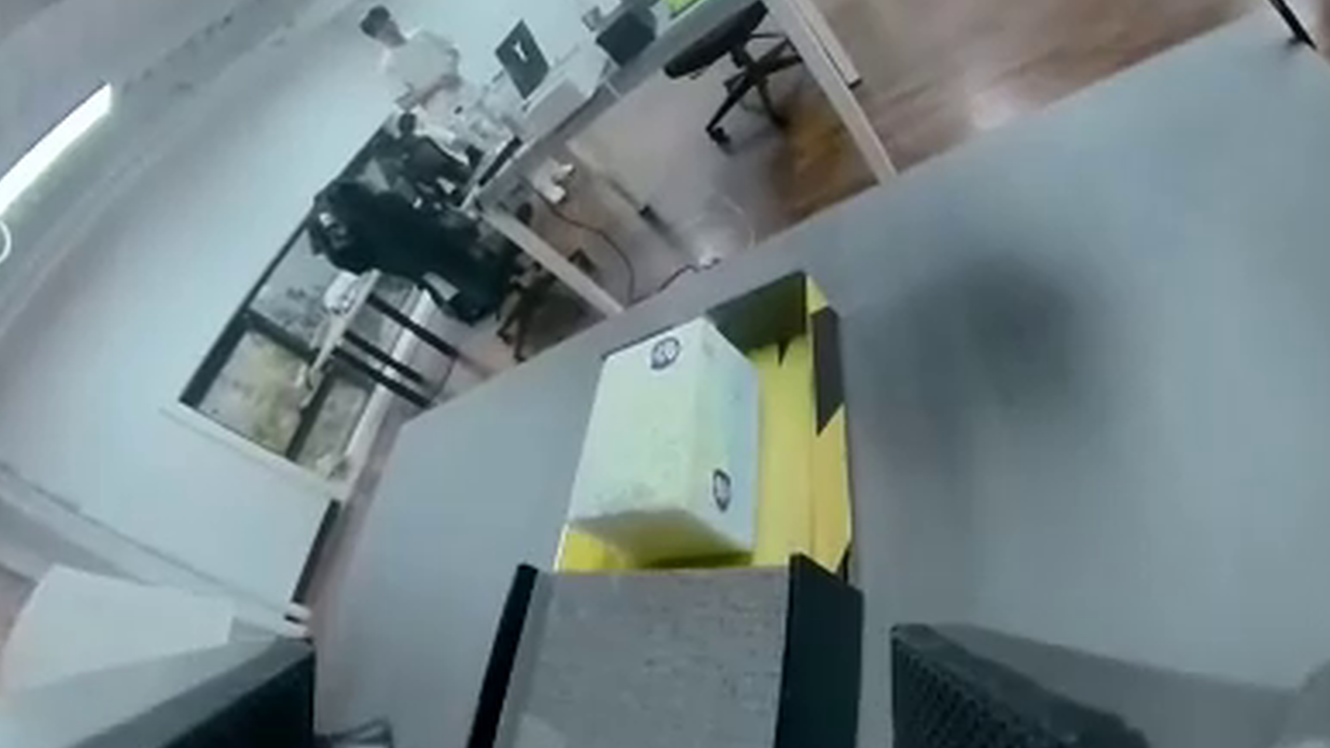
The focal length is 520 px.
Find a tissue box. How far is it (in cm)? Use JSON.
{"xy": [673, 432], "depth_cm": 28.0}
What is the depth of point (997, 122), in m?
1.179
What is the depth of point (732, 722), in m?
0.192
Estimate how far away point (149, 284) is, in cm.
282.4
